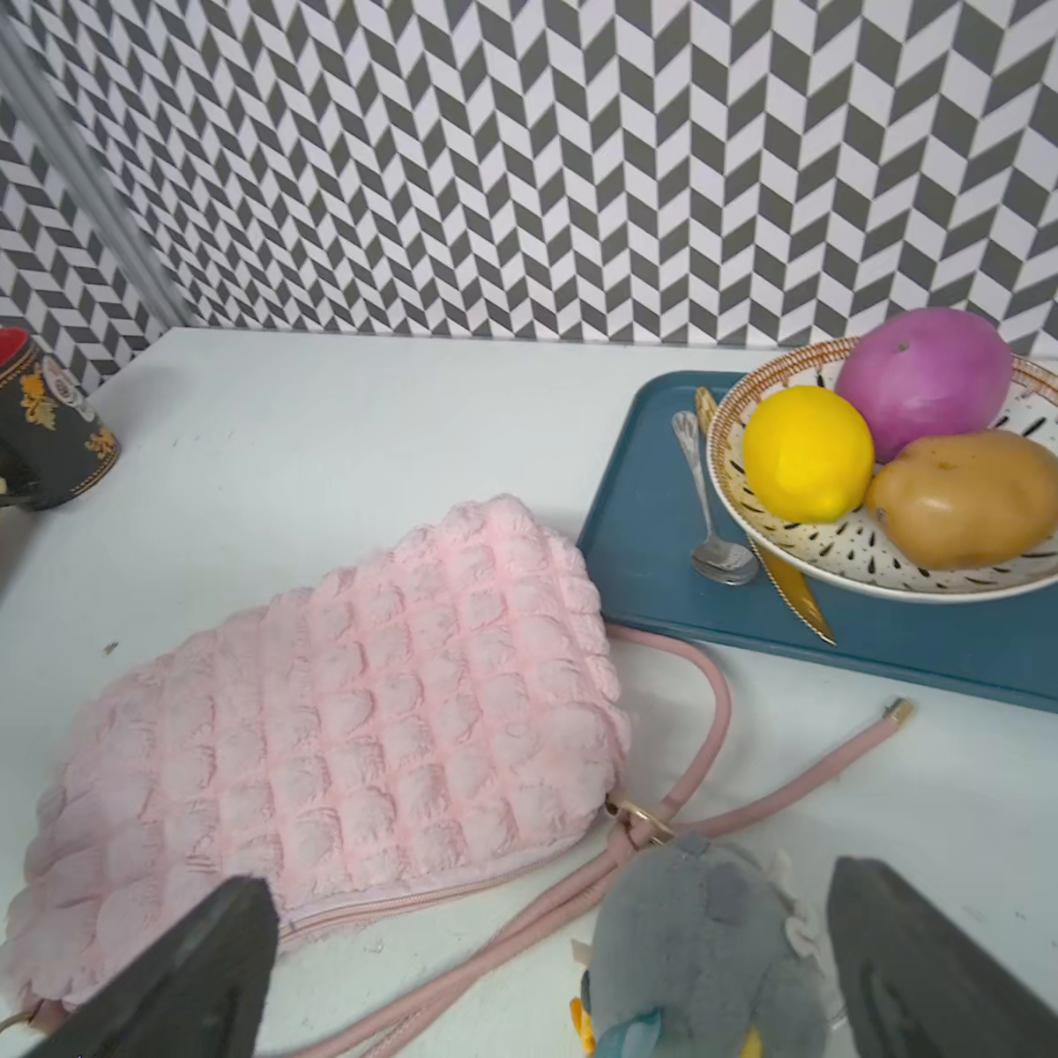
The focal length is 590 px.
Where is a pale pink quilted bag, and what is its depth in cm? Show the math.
Location: (370, 747)
Edge pixels: (8, 923), (604, 634)
Span in pixels = √((604 − 8)² + (923 − 634)²) = 662 px
True span ≈ 27.7 cm
Distance from the camera = focal length × true span / span in pixels = 590 × 27.7 / 662 = 24.7 cm
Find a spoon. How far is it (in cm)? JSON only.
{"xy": [723, 560], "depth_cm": 32.5}
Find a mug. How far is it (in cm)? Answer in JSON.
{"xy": [0, 409], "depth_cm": 46.3}
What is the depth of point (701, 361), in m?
0.474
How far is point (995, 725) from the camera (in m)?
0.264
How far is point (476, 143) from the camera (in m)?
0.451
